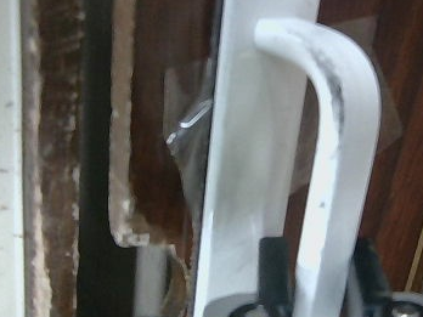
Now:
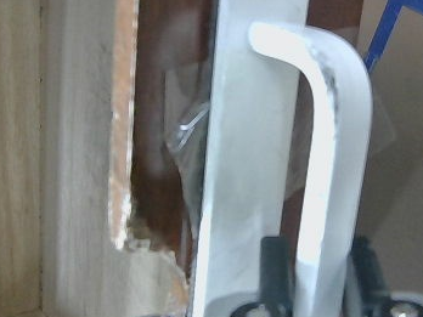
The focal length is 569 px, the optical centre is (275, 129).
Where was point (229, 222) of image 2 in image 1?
moved
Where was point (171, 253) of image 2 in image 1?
moved
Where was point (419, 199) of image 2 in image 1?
out of view
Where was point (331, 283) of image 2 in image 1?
moved
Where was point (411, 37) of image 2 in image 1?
out of view
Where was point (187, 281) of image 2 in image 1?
moved
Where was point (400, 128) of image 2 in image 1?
out of view
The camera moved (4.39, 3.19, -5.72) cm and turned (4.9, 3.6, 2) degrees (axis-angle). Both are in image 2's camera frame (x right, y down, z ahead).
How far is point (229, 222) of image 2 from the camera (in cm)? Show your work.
Same point in image 1: it moved, so can't triangulate
Estimated depth ~ 14.4 cm
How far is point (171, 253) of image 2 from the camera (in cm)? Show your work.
Same point in image 1: it moved, so can't triangulate
Estimated depth ~ 14.5 cm
